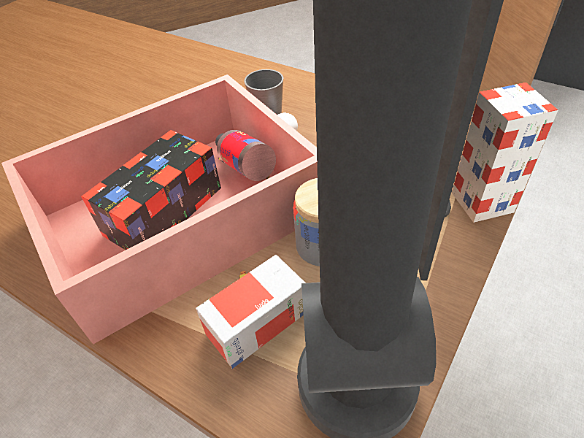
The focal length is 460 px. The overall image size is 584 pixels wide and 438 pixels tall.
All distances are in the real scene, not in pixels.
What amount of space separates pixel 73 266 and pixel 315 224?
1.269 feet

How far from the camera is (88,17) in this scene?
1.352 meters

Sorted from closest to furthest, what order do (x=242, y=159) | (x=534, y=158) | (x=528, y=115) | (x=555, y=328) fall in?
(x=528, y=115) → (x=534, y=158) → (x=242, y=159) → (x=555, y=328)

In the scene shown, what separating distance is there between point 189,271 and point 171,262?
0.127ft

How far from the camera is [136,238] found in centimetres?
68.8

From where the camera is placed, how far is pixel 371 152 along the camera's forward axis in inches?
10.71

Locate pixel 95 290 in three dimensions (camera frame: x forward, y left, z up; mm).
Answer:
(573, 243, -89)

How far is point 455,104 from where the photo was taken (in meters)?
0.411

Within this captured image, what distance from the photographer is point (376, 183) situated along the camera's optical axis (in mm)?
288

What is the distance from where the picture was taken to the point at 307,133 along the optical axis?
918 mm

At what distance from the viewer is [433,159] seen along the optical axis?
291mm

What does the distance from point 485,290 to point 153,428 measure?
1.075 metres

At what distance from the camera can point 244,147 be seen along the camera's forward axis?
2.469ft

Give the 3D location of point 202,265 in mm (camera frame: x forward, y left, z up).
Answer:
(664, 128, -66)

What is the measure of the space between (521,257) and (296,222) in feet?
3.945

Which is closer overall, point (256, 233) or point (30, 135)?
point (256, 233)

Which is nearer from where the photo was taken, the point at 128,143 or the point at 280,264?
the point at 280,264
